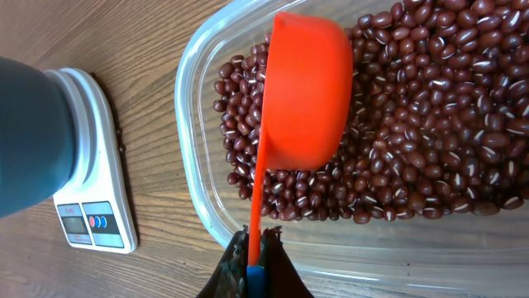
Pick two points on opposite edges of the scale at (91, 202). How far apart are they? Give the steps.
Physical size ≈ 21.4 cm
Opposite edges: (65, 68), (101, 250)
Size in pixels = √((101 − 65)² + (250 − 68)²) = 186 px
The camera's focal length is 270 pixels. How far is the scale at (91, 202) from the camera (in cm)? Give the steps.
Distance = focal length × physical size / size in pixels = 270 × 21.4 / 186 = 31.1 cm
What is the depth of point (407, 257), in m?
0.154
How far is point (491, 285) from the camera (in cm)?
13.4
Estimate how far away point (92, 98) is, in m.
0.281
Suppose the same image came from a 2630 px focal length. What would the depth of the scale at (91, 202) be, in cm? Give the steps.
Distance = focal length × physical size / size in pixels = 2630 × 21.4 / 186 = 302.6 cm
